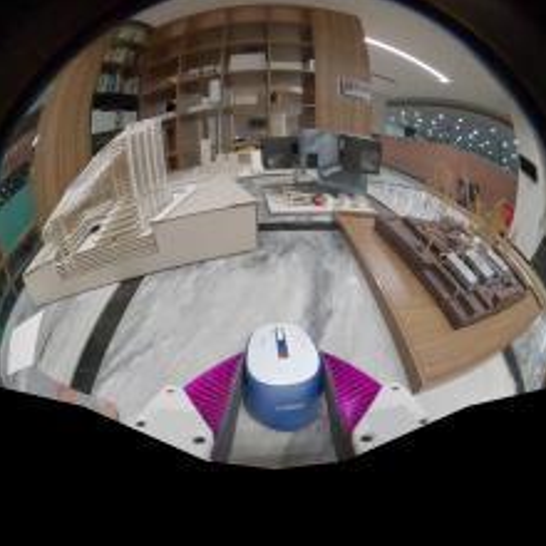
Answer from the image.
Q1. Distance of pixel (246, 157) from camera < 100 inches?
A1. Yep.

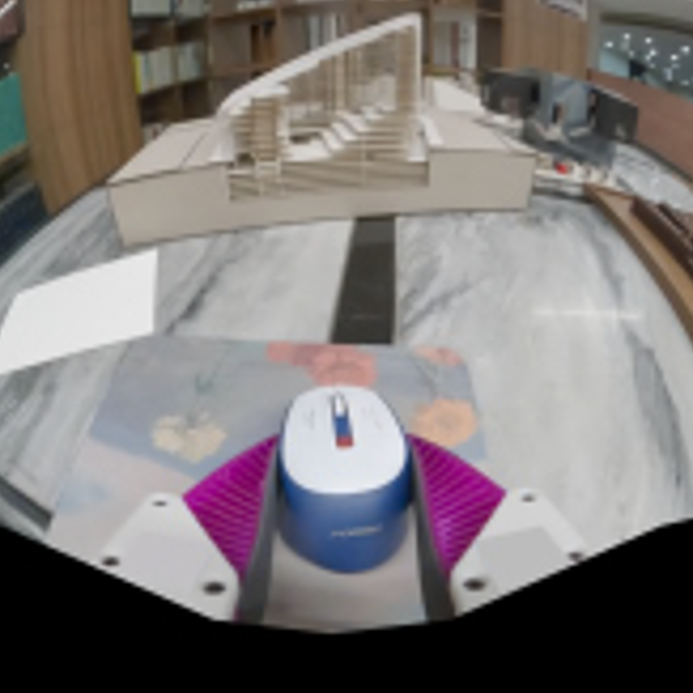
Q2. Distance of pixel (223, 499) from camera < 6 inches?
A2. Yep.

